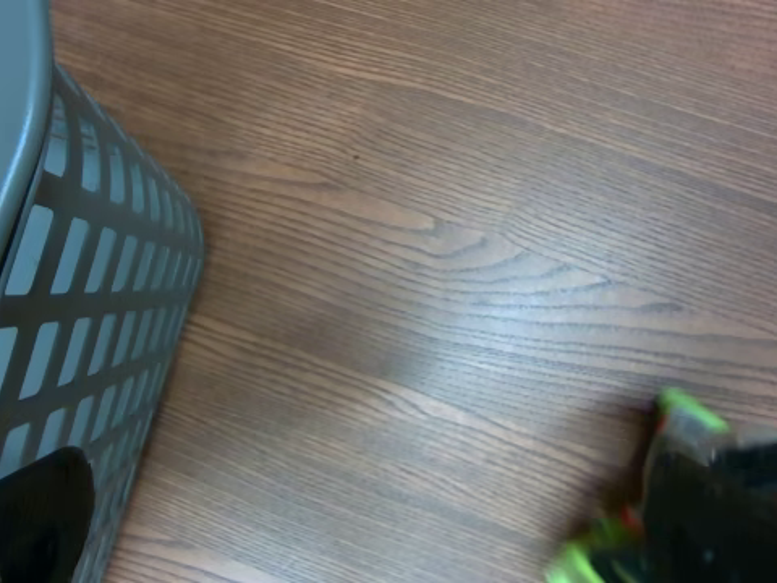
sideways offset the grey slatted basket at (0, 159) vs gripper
Close to 72 mm to the left.
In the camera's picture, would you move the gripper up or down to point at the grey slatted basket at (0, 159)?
Shift up.
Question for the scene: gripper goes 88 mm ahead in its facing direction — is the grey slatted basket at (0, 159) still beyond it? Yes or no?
No
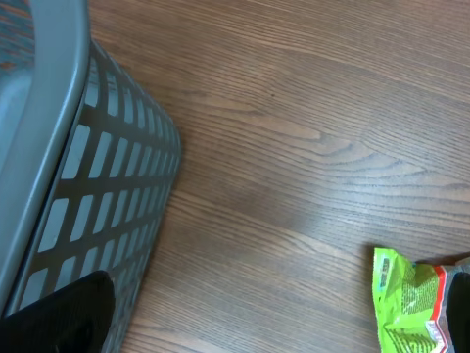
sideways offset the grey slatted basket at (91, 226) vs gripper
Close to 109 mm to the left.
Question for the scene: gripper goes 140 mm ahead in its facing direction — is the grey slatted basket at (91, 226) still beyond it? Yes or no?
No
